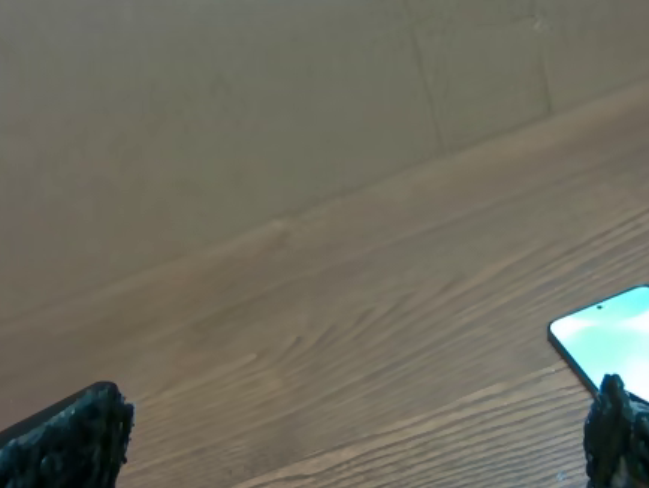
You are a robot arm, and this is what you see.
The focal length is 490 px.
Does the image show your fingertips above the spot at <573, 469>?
yes
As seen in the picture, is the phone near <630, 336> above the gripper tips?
yes
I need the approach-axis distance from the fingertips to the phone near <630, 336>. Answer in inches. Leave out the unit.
6.4
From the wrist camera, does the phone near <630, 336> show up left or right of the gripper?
right
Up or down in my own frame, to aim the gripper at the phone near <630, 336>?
down
